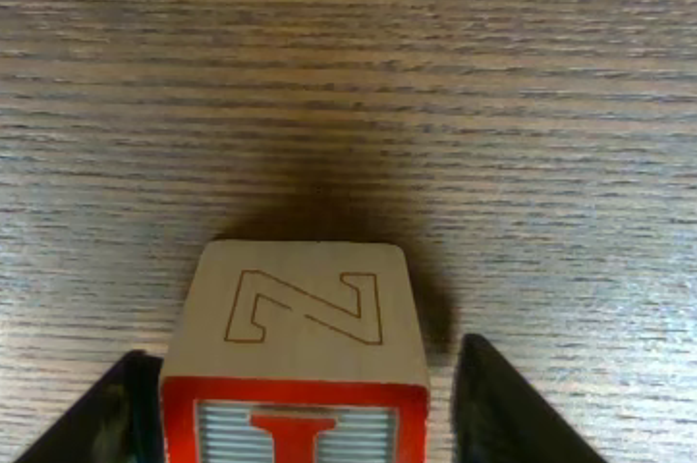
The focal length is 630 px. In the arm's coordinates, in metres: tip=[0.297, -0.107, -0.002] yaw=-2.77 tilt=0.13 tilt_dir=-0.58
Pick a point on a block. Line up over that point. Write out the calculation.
Block: at (294, 381)
Going straight down, the gripper lands at: (282, 383)
Error right in the picture ≈ 0.003 m
Error up in the picture ≈ 0.018 m
Picture right, in the arm's axes = (cos(yaw), sin(yaw)) = (cos(-2.77), sin(-2.77)) = (-0.932, -0.363)
Picture up, in the arm's axes = (-sin(yaw), cos(yaw)) = (0.363, -0.932)
Move = error right * picture right + error up * picture up = 0.003 * (-0.932, -0.363) + 0.018 * (0.363, -0.932) = (0.004, -0.018) m
Target = tip + move = (0.297, -0.107) + (0.004, -0.018) = (0.301, -0.125) m
Length of the move = sqrt(0.004^2 + (-0.018)^2) = 0.018 m
Lined up to begin with (within 0.02 m)? 0.018 < 0.02, so yes
